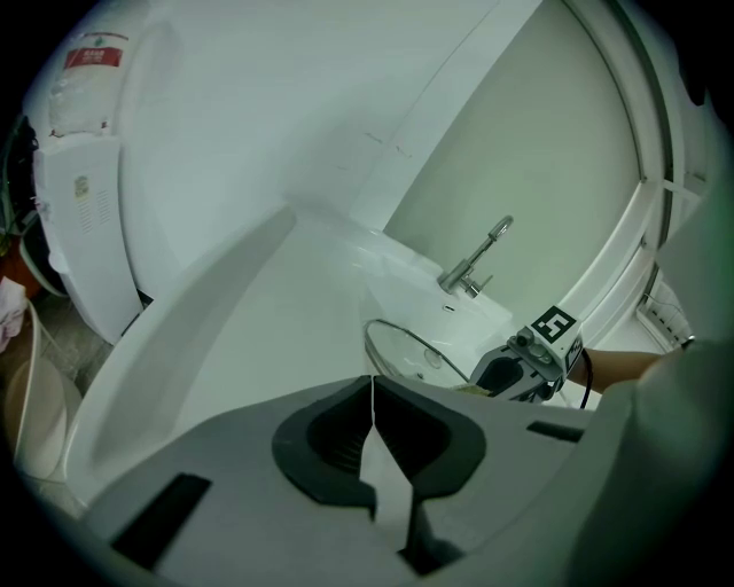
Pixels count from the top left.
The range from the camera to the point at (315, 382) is 147 millimetres.
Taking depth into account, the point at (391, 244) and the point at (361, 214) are 110 millimetres apart.
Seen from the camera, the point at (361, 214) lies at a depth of 411 millimetres.
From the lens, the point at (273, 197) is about 362 millimetres away.
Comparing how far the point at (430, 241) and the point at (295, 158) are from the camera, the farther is the point at (430, 241).
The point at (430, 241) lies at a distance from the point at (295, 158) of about 512 millimetres.
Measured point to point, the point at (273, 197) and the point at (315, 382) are 427 millimetres apart.
